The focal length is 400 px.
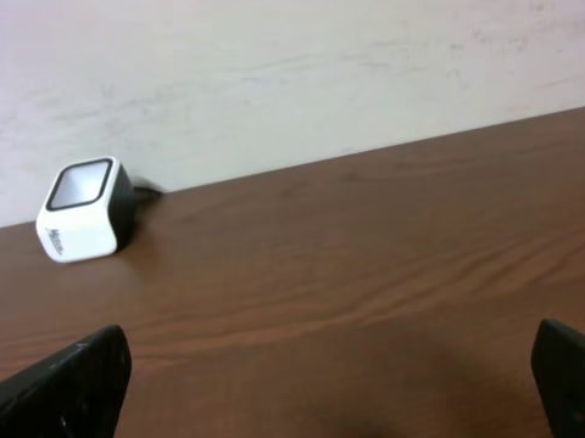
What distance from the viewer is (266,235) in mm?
467

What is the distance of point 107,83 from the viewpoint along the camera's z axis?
539 millimetres

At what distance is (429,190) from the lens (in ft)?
1.549

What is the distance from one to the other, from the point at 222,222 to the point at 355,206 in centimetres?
17.1

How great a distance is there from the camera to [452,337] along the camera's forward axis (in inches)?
11.05

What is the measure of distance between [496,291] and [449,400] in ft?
0.363

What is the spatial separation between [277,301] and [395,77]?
369mm

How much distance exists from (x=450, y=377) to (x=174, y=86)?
484 mm

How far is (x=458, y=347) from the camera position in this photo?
27.2 cm

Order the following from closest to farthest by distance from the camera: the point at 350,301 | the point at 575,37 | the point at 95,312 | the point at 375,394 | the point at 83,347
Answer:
1. the point at 83,347
2. the point at 375,394
3. the point at 350,301
4. the point at 95,312
5. the point at 575,37

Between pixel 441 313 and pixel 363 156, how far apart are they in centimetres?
34.5

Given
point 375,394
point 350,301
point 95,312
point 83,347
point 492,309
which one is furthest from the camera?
point 95,312

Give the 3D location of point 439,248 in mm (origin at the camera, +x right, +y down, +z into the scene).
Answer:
(142, 29, 371)

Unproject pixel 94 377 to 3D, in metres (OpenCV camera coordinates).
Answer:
(-0.040, 0.032, 0.083)

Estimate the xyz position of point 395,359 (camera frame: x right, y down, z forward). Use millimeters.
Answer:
(74, 101, 278)

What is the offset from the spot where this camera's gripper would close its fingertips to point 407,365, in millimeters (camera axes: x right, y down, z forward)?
(73, 68, 176)

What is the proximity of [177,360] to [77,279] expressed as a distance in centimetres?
21.6

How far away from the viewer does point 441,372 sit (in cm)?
25.9

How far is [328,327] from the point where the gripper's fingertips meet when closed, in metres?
0.232

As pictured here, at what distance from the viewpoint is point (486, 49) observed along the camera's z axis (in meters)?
0.534

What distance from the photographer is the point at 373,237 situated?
413 mm

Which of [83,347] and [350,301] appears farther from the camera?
[350,301]

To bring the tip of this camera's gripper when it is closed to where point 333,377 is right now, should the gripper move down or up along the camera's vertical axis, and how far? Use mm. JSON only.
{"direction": "down", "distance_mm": 78}

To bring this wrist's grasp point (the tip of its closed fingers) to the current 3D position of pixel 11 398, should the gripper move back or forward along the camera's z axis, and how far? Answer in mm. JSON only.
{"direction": "back", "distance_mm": 29}

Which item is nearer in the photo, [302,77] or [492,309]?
[492,309]

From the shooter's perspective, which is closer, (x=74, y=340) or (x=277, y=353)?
(x=277, y=353)

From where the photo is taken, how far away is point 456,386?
0.812 ft
